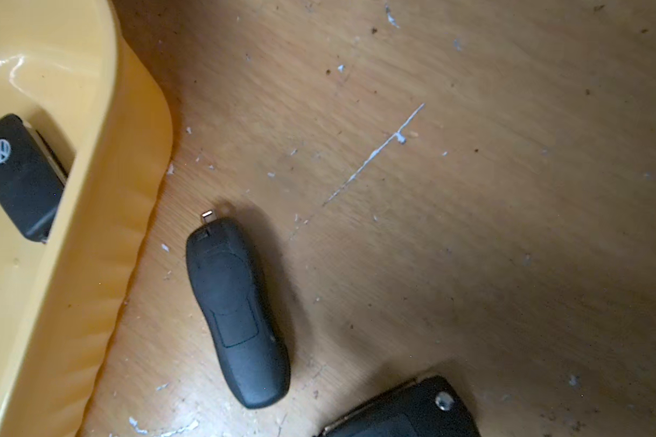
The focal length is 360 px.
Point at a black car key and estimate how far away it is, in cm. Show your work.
Position in the image: (226, 281)
Endpoints: (205, 319), (265, 299)
Apparent size = sqrt((265 - 205)**2 + (319 - 299)**2) = 63 px
True size ~ 2.7 cm
Depth = focal length * true size / apparent size = 360 * 2.7 / 63 = 15.4 cm
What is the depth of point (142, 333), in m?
0.183
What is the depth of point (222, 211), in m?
0.180
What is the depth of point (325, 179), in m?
0.171
